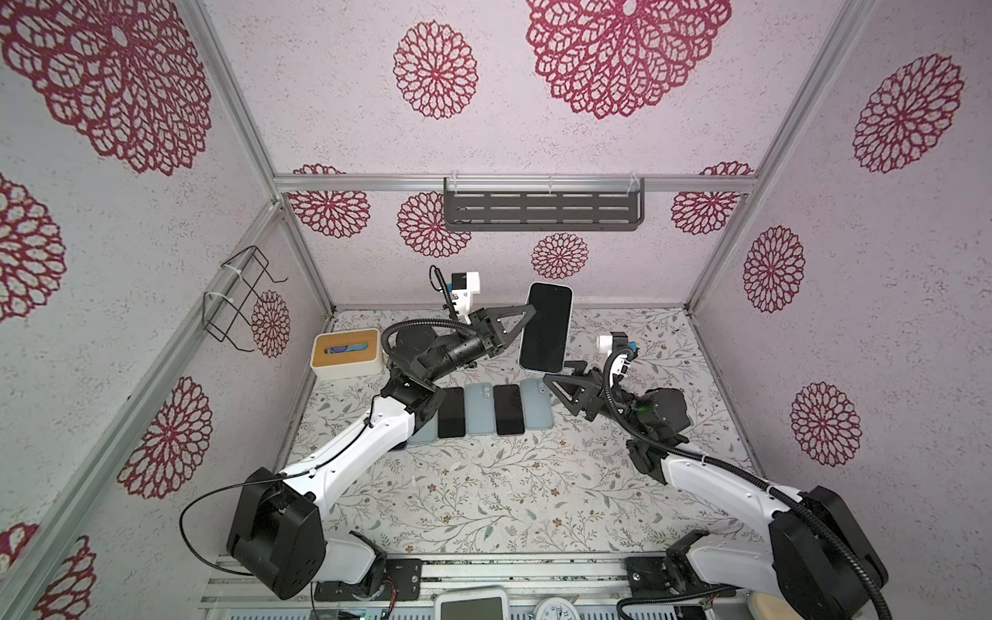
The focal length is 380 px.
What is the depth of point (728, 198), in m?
1.004
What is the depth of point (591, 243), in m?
1.112
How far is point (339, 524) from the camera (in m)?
0.827
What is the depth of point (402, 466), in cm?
90.8
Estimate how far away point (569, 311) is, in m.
0.628
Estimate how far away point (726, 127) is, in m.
0.868
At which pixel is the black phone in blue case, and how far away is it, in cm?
(509, 416), 97.9 cm
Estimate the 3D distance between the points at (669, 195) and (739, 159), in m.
0.162
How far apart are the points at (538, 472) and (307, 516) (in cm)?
59.2
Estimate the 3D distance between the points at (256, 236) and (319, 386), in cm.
40.5
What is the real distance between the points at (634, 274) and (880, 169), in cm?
57.9
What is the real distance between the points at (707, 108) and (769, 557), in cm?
86.1
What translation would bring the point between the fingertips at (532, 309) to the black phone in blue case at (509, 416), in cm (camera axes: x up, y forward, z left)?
-24.2, 34.7, 2.4
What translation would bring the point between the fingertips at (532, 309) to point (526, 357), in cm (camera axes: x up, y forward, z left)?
-7.9, -1.0, 1.2
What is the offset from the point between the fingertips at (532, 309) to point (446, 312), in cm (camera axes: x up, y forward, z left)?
-0.4, 0.1, 14.2
